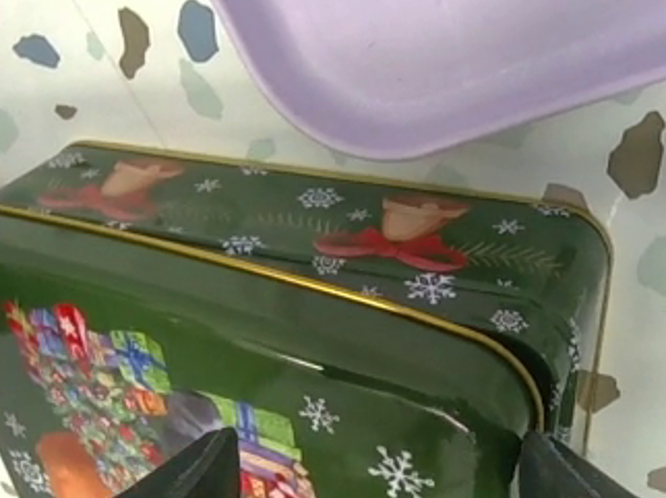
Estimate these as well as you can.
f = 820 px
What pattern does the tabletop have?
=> Terrazzo-like colored flecks on white
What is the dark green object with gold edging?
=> A Christmas tin
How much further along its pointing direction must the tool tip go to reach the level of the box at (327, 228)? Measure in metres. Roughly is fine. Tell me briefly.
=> 0.06 m ahead.
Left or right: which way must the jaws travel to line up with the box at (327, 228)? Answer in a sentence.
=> The answer is left.
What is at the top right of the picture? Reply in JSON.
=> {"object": "light purple tray"}
